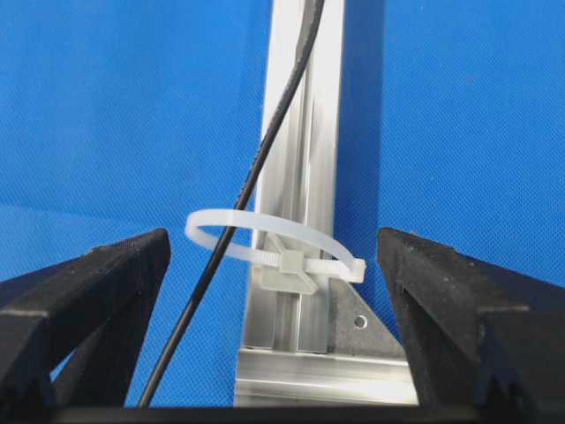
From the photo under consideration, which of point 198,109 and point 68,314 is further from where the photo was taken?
point 198,109

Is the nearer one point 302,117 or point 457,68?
point 302,117

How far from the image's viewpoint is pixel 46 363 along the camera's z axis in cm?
8.1

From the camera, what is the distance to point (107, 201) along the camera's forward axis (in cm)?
23.9

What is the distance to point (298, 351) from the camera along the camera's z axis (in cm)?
19.9

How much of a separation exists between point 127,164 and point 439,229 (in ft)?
0.443

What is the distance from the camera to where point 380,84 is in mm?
260

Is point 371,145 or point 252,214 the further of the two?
point 371,145

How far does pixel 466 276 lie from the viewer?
0.102 m

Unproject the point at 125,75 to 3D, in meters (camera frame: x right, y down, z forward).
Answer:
(-0.068, -0.064, 0.255)

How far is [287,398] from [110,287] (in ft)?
0.347

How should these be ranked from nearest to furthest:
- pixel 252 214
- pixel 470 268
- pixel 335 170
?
pixel 470 268 < pixel 252 214 < pixel 335 170

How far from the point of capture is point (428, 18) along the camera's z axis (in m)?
0.271

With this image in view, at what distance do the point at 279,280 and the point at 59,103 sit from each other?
0.423 feet

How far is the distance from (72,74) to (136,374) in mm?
133

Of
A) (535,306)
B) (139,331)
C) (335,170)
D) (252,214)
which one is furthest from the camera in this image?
(335,170)

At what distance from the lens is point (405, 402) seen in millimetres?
198

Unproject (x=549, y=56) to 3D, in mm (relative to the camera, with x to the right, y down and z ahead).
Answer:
(127, -77, 269)

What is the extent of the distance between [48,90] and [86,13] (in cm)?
4.2

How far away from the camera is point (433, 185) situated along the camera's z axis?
24.8 centimetres

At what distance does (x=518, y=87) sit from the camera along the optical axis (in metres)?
0.263

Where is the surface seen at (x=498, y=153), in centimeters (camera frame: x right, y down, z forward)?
(9.7, -3.0, 25.4)

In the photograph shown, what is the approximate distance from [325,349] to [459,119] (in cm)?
12.5
